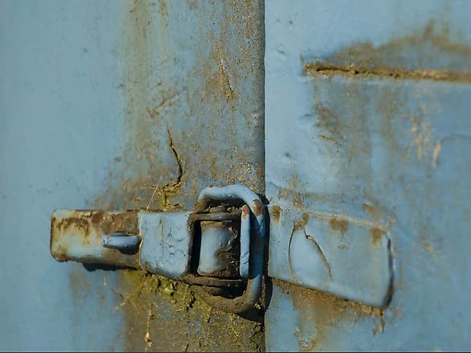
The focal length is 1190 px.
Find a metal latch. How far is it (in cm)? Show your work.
Location: (178, 244)
Opposite edges: (52, 232), (262, 251)
Size in pixels = sqrt((262 - 52)^2 + (251 - 232)^2) = 211 px
True size ≈ 12.0 cm
Depth = focal length * true size / size in pixels = 1190 * 12.0 / 211 = 67.7 cm
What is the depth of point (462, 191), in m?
0.562
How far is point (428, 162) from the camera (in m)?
0.575
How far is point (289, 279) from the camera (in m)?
0.641
